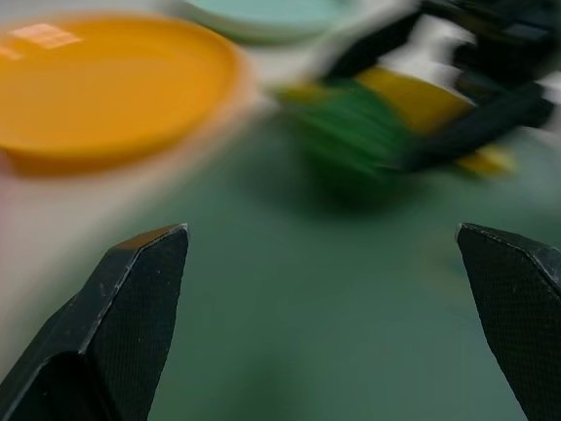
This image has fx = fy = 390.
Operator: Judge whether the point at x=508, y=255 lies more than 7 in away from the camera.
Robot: No
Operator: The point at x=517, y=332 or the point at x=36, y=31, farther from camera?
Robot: The point at x=36, y=31
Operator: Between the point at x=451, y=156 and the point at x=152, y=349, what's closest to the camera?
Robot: The point at x=152, y=349
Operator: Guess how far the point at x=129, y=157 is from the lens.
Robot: 9.4 in
